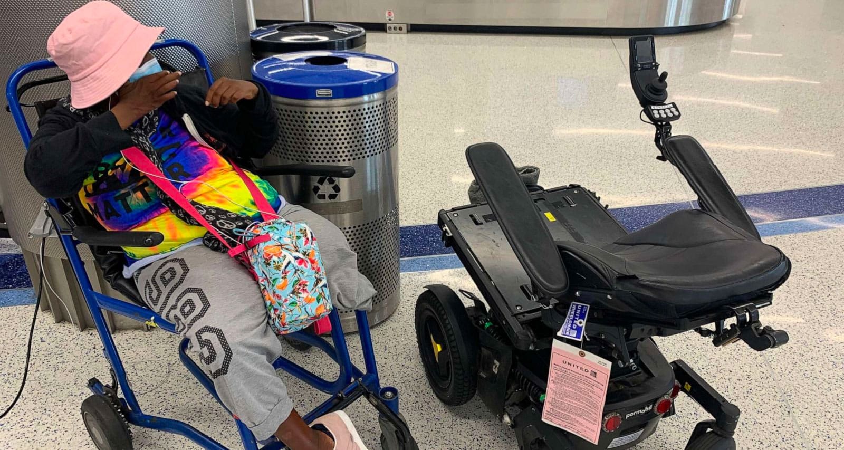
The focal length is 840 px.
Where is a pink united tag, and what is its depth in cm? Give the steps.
Position in the image: (576, 391)
Opposite edges: (572, 345), (580, 437)
Apparent size = sqrt((580 - 572)**2 + (437 - 345)**2) = 92 px
Physical size ~ 22.2 cm
Depth = focal length * physical size / apparent size = 840 * 22.2 / 92 = 202.7 cm
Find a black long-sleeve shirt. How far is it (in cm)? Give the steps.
Position in the image: (105, 136)
Opposite edges: (26, 156), (274, 116)
Apparent size = sqrt((274 - 26)**2 + (156 - 116)**2) = 251 px
Physical size ~ 63.0 cm
Depth = focal length * physical size / apparent size = 840 * 63.0 / 251 = 210.8 cm
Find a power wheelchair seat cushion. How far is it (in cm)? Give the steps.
Position in the image: (679, 265)
Opposite edges: (568, 268), (789, 264)
Apparent size = sqrt((789 - 568)**2 + (268 - 264)**2) = 221 px
Physical size ~ 49.3 cm
Depth = focal length * physical size / apparent size = 840 * 49.3 / 221 = 187.4 cm
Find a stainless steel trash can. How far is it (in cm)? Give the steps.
Position in the image: (344, 135)
Opposite edges: (313, 51), (389, 315)
Apparent size = sqrt((389 - 313)**2 + (315 - 51)**2) = 275 px
Physical size ~ 87.6 cm
Depth = focal length * physical size / apparent size = 840 * 87.6 / 275 = 267.6 cm
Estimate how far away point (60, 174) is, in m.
2.036
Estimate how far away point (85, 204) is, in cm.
223.9
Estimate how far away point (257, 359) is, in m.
2.065
